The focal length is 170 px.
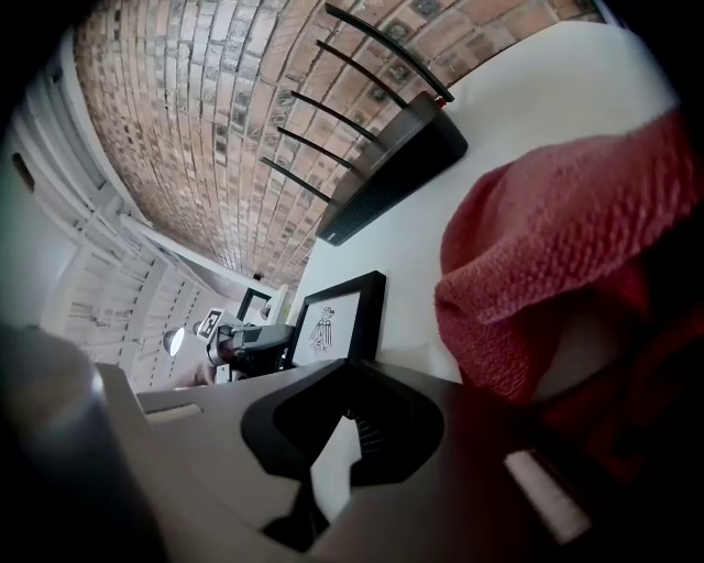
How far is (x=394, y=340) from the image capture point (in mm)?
107

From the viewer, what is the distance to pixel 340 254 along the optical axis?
0.27 metres

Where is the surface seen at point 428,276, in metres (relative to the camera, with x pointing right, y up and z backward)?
(0.053, 0.000, -0.106)

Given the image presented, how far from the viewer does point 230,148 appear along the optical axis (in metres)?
0.41

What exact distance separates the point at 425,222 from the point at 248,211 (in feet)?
2.81

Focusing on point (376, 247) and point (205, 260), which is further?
point (205, 260)

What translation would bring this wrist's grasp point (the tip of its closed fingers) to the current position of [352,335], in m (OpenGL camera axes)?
(0.009, 0.002, -0.031)

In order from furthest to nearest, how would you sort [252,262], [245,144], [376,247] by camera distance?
[252,262] > [245,144] > [376,247]

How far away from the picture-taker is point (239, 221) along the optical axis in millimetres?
806

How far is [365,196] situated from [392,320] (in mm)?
140

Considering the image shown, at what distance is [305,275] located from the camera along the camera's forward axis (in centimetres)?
43.0

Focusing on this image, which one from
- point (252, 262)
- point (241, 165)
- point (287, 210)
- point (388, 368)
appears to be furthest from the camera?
point (252, 262)

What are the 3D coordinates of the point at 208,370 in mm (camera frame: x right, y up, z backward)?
(-225, -150, -196)

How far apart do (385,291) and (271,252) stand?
1.11m

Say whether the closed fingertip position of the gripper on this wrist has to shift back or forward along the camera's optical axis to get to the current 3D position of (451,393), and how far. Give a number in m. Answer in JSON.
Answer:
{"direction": "back", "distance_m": 0.048}

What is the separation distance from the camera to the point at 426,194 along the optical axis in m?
0.14

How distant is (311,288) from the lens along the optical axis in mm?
327

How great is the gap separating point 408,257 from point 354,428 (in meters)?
0.14

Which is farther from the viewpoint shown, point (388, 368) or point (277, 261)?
point (277, 261)

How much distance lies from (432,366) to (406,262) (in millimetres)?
80

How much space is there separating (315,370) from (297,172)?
22.46 inches

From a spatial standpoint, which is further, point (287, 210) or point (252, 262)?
point (252, 262)

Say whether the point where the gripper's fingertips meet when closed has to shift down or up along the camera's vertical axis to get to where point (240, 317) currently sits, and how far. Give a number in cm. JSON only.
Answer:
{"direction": "down", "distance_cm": 34.6}

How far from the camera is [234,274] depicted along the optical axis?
1330 millimetres

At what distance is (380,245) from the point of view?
0.574 feet

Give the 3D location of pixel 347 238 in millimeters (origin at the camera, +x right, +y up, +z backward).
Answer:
(-4, 61, -263)

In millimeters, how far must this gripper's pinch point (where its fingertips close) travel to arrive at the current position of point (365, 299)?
51
